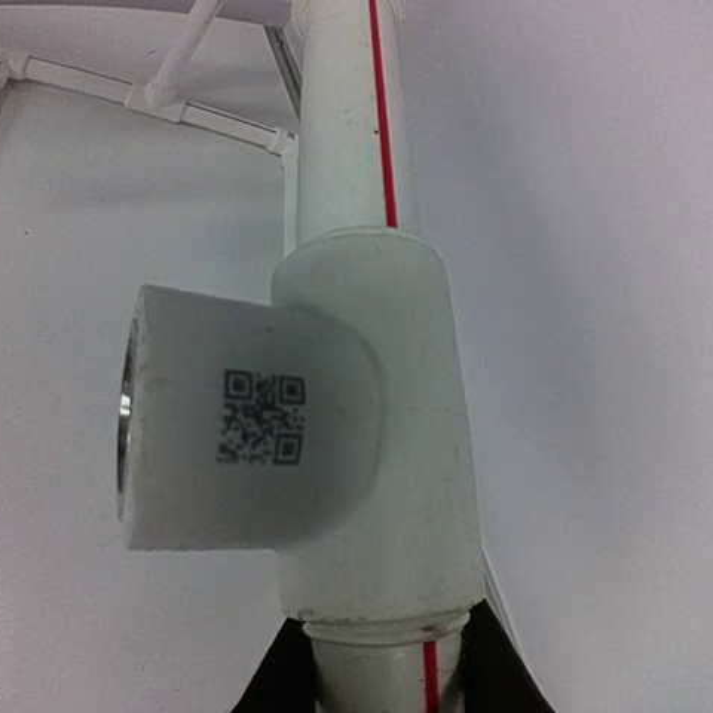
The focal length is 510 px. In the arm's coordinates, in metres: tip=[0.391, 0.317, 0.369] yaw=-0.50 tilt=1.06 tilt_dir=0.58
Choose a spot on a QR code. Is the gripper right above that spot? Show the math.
QR code: at (265, 424)
Where the gripper would land: (108, 563)
Offset right in the image ~ -0.046 m (as if seen from straight overhead; perspective puts the point's pixel right of the landing spot)
Offset up in the image ~ 0.025 m
Image right, in the arm's axes = (cos(yaw), sin(yaw)) = (cos(-0.50), sin(-0.50)) = (0.878, -0.479)
Image up, in the arm's axes = (-sin(yaw), cos(yaw)) = (0.479, 0.878)
Move = offset right * image right + offset up * image up = -0.046 * (0.878, -0.479) + 0.025 * (0.479, 0.878) = (-0.028, 0.044) m
New position = tip + move = (0.391, 0.317) + (-0.028, 0.044) = (0.363, 0.361) m
Distance to move = sqrt((-0.028)**2 + 0.044**2) = 0.052 m
Lined up (within 0.02 m)? 0.052 >= 0.02, so no
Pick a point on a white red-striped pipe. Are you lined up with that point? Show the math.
White red-striped pipe: at (354, 119)
Where the gripper would land: (108, 563)
Offset right in the image ~ -0.032 m (as if seen from straight overhead; perspective puts the point's pixel right of the landing spot)
Offset up in the image ~ 0.092 m
Image right, in the arm's axes = (cos(yaw), sin(yaw)) = (cos(-0.50), sin(-0.50)) = (0.878, -0.479)
Image up, in the arm's axes = (-sin(yaw), cos(yaw)) = (0.479, 0.878)
Move = offset right * image right + offset up * image up = -0.032 * (0.878, -0.479) + 0.092 * (0.479, 0.878) = (0.016, 0.096) m
New position = tip + move = (0.391, 0.317) + (0.016, 0.096) = (0.407, 0.413) m
Distance to move = sqrt(0.016**2 + 0.096**2) = 0.097 m
Lined up (within 0.02 m)? 0.097 >= 0.02, so no
